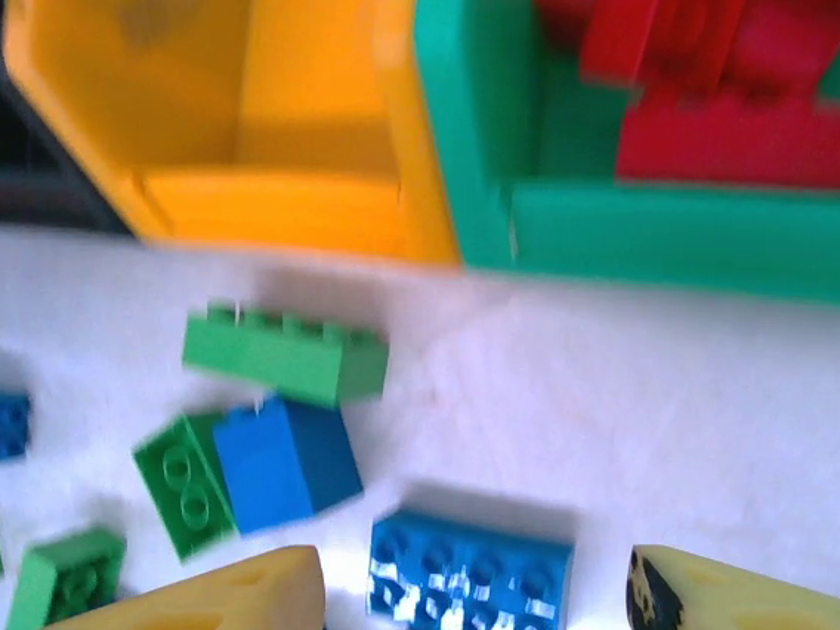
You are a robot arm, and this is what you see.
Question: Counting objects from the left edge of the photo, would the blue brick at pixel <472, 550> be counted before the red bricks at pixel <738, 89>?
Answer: yes

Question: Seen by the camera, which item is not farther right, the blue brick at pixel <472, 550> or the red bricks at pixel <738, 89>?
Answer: the blue brick

